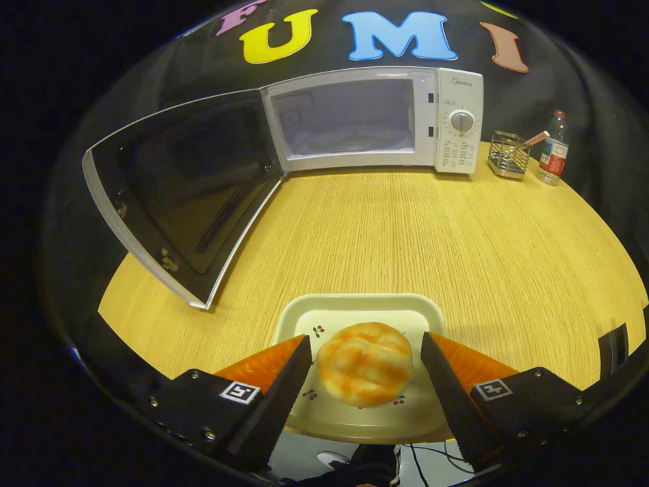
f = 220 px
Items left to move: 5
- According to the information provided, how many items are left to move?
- There are 5 items left to move.
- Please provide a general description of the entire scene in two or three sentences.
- A white microwave with its door open stands at the back of a light wooden table, with a wire basket and a clear bottle to its right. In the foreground, a round, bread-like item rests on a pale tray between the two fingers of a gripper. Colourful letters, including a U, an M and an I, are displayed on the dark backdrop.
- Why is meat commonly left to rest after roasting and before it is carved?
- Resting allows the juices to settle, so that less liquid is lost when the meat is carved.
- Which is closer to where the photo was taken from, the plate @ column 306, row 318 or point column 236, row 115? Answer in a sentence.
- The plate @ column 306, row 318 is closer to the camera.
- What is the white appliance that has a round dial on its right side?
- A microwave oven
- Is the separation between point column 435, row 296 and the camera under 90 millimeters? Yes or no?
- No.
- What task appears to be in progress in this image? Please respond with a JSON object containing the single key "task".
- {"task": "handling a bread-like item with a gripper, apparently to move it between a tray and a microwave"}
